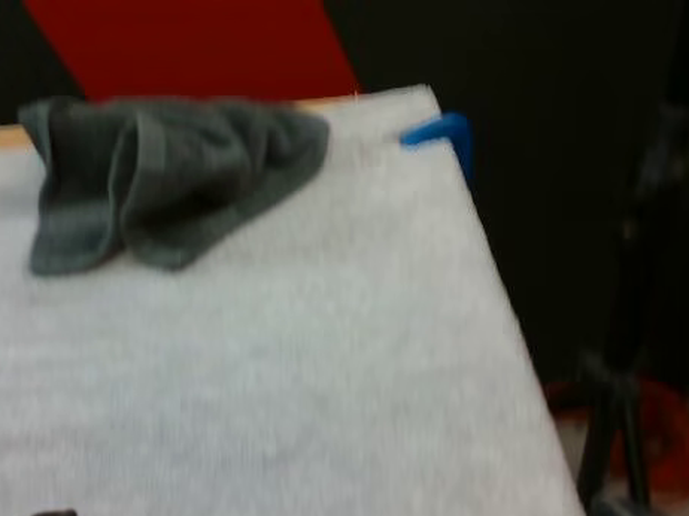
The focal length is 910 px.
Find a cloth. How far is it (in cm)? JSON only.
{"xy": [154, 178], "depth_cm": 57.6}
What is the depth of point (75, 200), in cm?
63.0
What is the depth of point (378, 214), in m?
0.622
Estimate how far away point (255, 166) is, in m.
0.634
